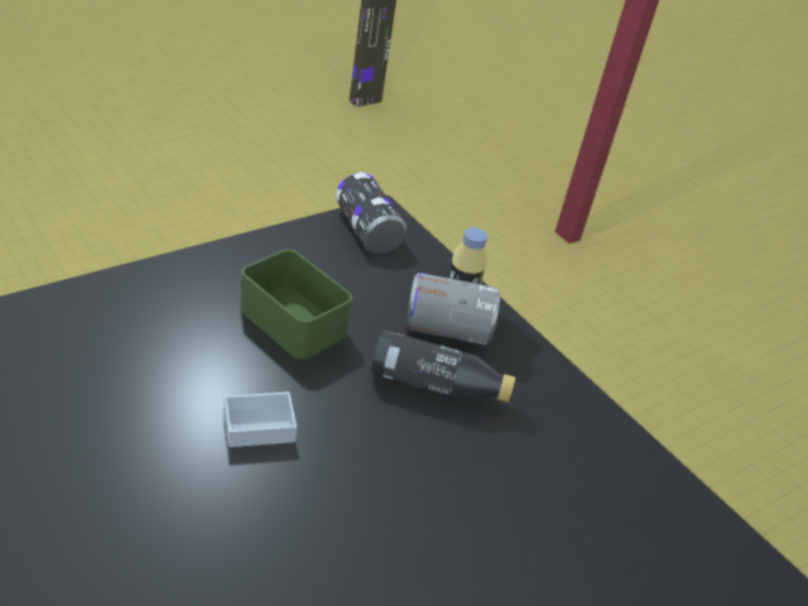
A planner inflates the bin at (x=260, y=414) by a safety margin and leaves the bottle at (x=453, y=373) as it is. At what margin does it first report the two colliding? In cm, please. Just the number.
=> 10.9
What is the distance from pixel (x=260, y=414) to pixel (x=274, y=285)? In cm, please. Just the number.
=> 23.0
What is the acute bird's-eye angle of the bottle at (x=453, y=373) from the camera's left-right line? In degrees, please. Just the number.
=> 14
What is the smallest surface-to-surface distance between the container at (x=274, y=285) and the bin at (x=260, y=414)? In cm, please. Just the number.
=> 8.3
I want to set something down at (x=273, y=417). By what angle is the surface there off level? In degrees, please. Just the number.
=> 0
